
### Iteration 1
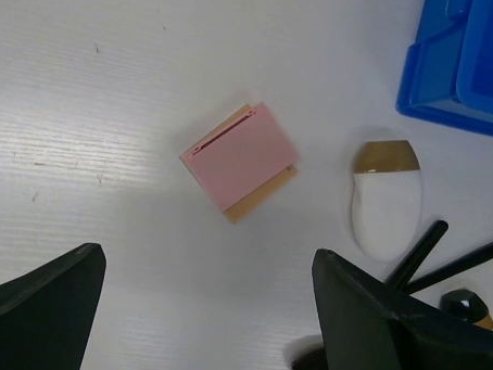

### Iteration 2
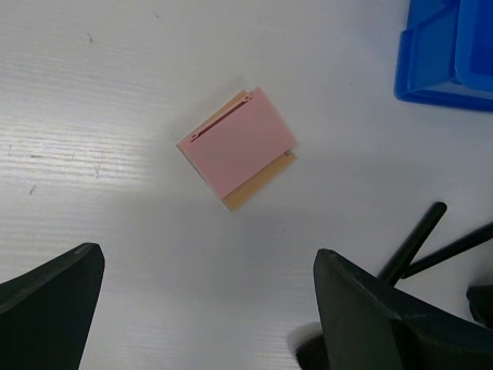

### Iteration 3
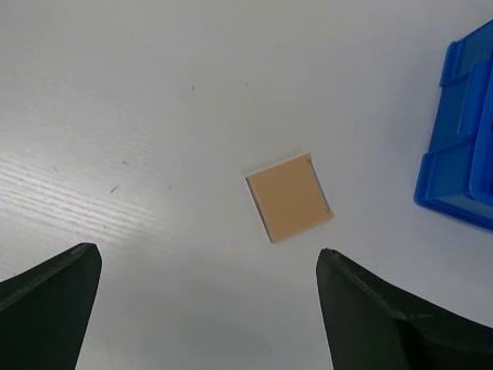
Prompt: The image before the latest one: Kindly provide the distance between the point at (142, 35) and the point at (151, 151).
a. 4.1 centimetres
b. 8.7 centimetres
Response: b.

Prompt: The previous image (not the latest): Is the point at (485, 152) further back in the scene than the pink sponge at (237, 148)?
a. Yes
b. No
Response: a.

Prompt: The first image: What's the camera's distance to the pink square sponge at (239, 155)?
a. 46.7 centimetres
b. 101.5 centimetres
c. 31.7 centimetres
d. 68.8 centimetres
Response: c.

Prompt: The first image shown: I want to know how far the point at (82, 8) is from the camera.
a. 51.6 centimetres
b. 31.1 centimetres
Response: b.

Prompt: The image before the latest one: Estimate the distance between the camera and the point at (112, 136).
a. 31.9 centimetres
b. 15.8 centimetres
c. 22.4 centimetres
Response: a.

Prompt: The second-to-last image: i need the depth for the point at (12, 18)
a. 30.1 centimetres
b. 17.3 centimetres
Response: a.

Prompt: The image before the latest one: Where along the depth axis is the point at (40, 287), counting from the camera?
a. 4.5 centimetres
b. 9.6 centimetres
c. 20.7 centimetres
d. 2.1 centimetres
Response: b.

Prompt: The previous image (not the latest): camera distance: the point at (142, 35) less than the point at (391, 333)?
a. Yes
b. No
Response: b.

